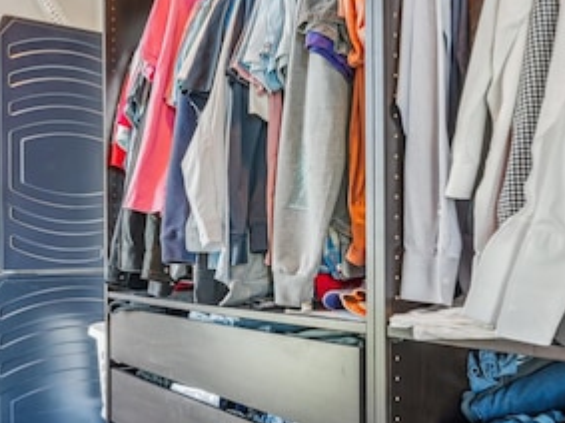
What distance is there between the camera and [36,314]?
6.39ft

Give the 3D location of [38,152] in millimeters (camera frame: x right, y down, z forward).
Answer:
(-867, -216, 1968)

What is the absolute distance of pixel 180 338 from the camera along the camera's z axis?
1.29m

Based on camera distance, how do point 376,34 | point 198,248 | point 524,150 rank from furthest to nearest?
point 198,248
point 376,34
point 524,150

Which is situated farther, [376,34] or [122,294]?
[122,294]

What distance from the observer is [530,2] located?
0.81 metres

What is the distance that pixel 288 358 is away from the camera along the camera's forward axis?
1.05 m

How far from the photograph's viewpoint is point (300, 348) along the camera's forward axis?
103 cm

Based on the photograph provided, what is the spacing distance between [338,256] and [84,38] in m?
1.55

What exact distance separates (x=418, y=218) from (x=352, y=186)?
15 cm

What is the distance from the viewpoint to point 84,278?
211 cm

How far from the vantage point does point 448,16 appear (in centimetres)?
94

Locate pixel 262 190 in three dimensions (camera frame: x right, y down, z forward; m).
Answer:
(-0.05, -0.04, 1.19)

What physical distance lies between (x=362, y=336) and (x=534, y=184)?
1.24 ft

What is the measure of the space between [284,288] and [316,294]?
68mm

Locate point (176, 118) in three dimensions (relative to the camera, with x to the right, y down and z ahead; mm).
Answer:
(-245, -209, 1325)

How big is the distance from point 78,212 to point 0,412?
2.56 ft

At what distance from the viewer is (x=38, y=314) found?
1.95 metres

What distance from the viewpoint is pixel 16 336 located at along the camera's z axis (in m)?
1.88

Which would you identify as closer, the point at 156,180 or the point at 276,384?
the point at 276,384

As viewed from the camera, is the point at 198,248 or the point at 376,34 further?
the point at 198,248

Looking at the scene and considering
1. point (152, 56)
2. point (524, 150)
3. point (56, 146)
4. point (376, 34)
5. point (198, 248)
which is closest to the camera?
point (524, 150)

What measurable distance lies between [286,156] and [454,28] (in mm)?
310
